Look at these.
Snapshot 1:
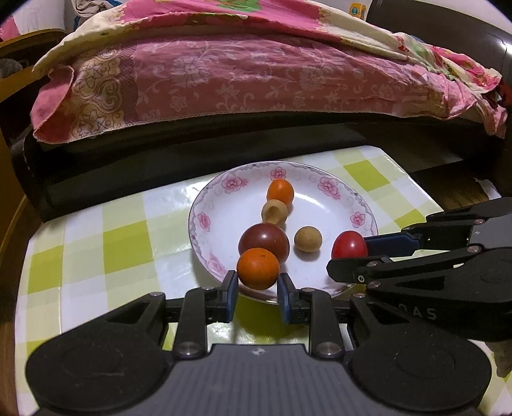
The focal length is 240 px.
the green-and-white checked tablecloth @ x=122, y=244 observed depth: 0.225 m.
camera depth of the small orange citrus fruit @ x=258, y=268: 0.146 m.
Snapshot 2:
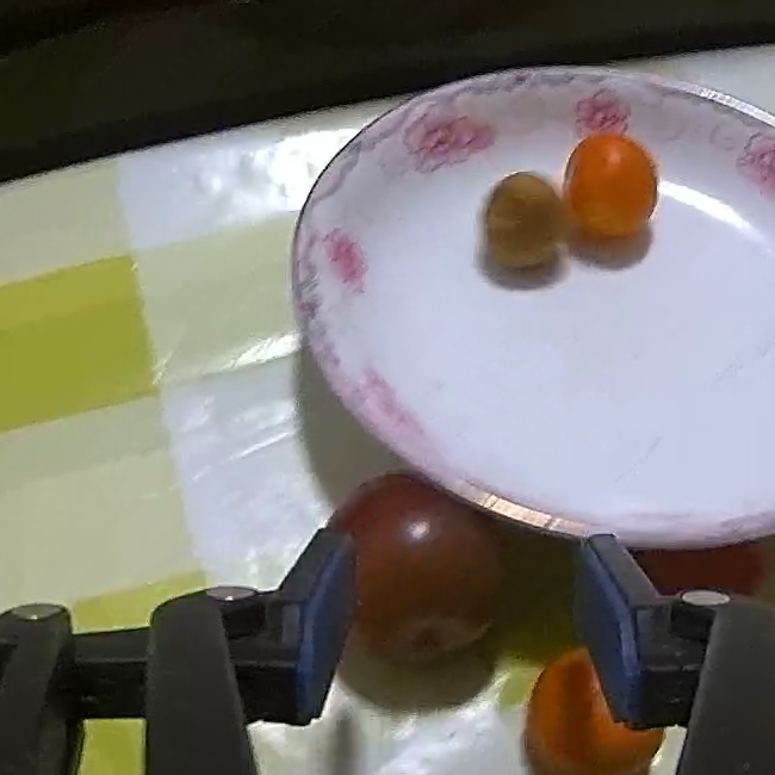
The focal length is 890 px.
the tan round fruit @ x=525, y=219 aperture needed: 0.026 m.
